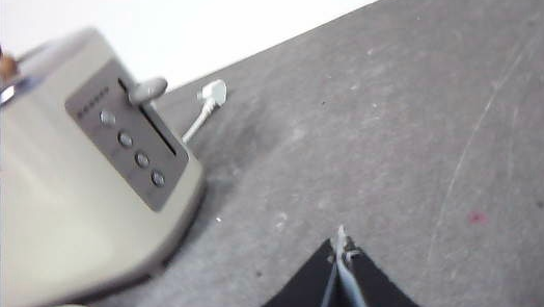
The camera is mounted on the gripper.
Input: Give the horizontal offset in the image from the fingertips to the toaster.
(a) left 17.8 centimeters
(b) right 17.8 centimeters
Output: a
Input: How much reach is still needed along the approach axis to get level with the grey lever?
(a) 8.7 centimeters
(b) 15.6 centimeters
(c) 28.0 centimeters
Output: c
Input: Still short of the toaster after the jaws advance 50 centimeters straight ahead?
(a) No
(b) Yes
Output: a
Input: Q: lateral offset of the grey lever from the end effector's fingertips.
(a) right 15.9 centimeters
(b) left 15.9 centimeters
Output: b
